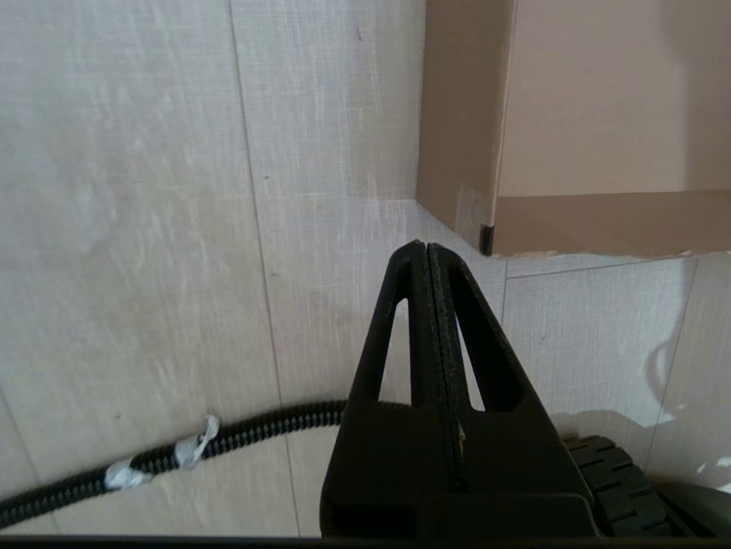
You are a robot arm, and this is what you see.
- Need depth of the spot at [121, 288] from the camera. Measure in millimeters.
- 368 mm
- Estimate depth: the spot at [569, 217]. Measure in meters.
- 0.340 m
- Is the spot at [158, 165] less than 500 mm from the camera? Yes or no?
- Yes
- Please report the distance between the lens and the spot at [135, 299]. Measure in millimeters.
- 372 mm
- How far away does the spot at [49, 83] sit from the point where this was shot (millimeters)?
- 311 mm
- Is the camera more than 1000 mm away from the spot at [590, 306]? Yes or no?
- No
